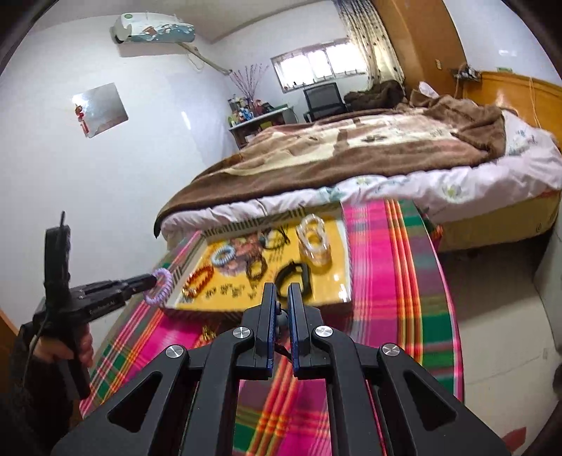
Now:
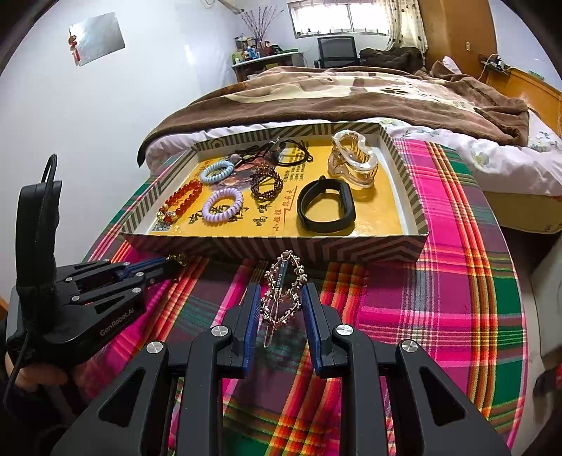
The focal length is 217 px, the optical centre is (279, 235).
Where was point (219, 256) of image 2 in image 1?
[226, 321]
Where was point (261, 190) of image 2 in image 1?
[252, 272]
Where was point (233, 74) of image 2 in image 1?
[231, 137]
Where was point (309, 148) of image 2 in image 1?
[288, 231]
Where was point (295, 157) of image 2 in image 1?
[278, 241]
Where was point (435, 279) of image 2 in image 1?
[367, 327]
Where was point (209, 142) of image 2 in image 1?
[214, 229]
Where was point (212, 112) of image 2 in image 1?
[215, 188]
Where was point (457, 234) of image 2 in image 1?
[393, 286]
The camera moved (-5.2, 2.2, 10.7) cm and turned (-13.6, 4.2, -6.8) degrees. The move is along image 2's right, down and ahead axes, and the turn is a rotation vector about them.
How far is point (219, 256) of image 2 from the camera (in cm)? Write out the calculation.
In image 1: (226, 321)
Lens distortion: too large to triangulate
Depth by eye ≈ 20.1 cm
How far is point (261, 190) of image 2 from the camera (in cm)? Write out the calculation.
In image 1: (252, 272)
Lens distortion: small
Without the rotation = (252, 272) rotated by (13.6, -4.2, 6.8) degrees = (235, 216)
Disparity in x = 235 - 261 = -26 px
Pixels from centre = 235 - 279 = -44 px
Depth = (focal length · move right - pixels from centre · move ahead) / disparity = (217 · (-5.2) - (-44) · 10.7) / (-26) = (-1128.4 - (-470.8)) / (-26) = -657.6 / (-26) = 25.3 cm
